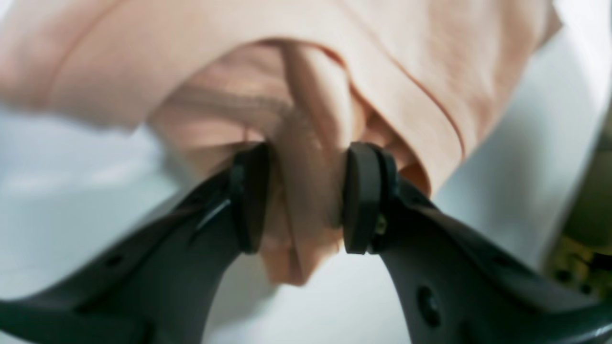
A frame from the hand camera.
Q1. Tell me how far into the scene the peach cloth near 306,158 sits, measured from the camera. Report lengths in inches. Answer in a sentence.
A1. The z-distance from the camera to the peach cloth near 306,158 is 4.1 inches.

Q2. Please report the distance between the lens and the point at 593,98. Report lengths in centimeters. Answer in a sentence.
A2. The camera is separated from the point at 593,98 by 22.3 centimeters.

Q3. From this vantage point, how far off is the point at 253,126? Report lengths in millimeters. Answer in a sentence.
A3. The point at 253,126 is at a depth of 107 millimeters.

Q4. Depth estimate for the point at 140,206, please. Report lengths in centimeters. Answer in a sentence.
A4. From the viewpoint of this photo, the point at 140,206 is 10.3 centimeters away.

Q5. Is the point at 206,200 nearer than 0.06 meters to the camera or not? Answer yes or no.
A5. No.

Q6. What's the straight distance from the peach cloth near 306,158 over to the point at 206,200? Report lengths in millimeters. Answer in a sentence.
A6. A string stretched from the peach cloth near 306,158 to the point at 206,200 would measure 42 millimeters.

